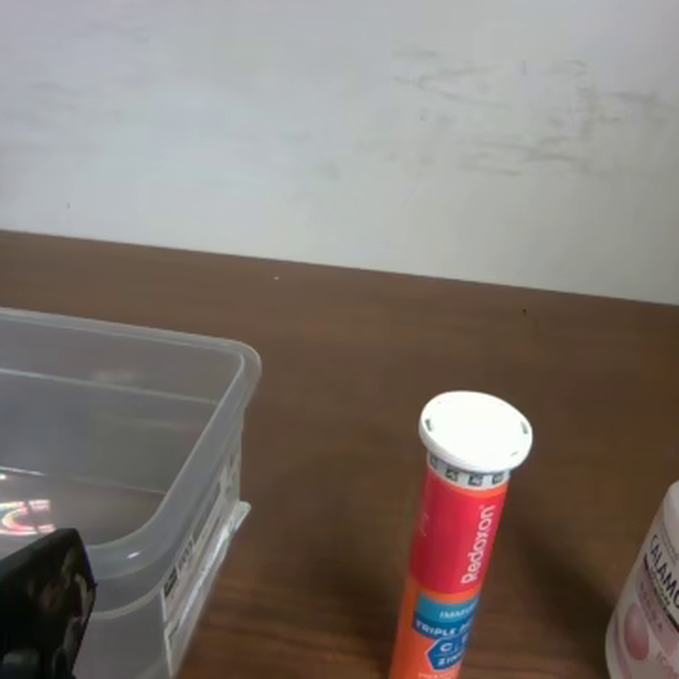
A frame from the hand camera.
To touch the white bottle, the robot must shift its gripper 10.3 centimetres to the right, 11.9 centimetres down and 8.2 centimetres forward.
